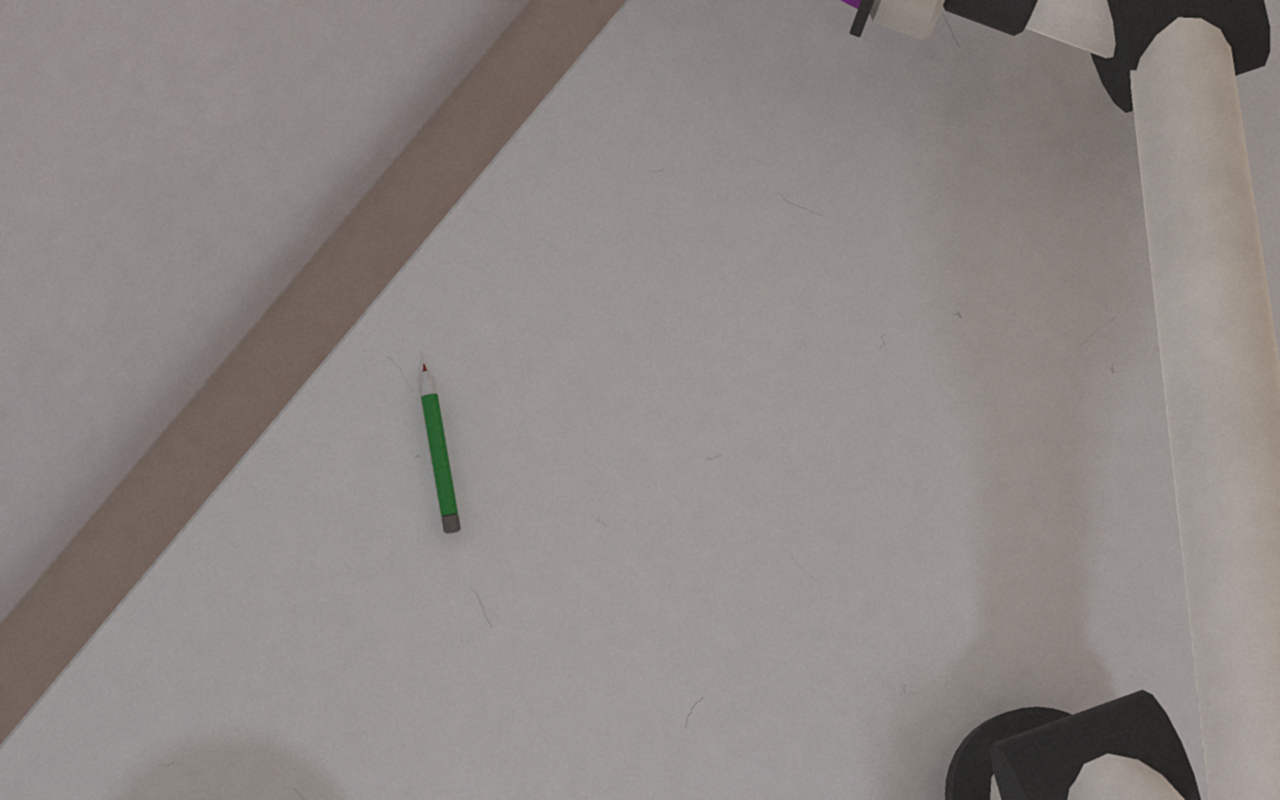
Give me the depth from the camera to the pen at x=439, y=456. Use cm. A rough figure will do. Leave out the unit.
116

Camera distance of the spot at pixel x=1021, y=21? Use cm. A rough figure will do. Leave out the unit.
112

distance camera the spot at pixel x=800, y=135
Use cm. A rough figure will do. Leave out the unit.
121

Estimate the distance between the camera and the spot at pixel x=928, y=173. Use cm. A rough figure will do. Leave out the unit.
120

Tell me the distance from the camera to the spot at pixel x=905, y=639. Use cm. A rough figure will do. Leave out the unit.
116

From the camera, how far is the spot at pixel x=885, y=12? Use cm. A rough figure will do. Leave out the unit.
112

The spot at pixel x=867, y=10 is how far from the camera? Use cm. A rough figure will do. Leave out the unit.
112

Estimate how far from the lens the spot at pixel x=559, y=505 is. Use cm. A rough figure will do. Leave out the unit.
117

